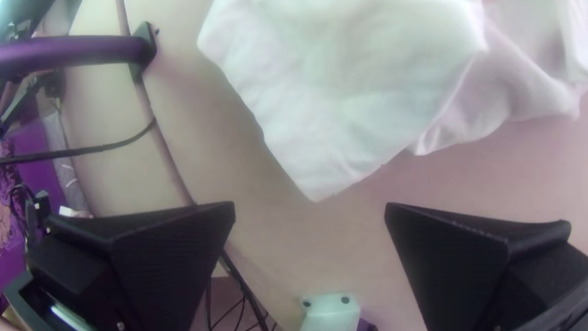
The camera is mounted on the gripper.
the spot at pixel [493, 179] camera range (millimeters) ... 123
the spot at pixel [120, 101] z distance from camera (millimeters) ... 241
farther of the spot at pixel [159, 71] and the spot at pixel [146, 175] ... spot at pixel [146, 175]
the spot at pixel [133, 122] distance to camera (millimeters) ... 238
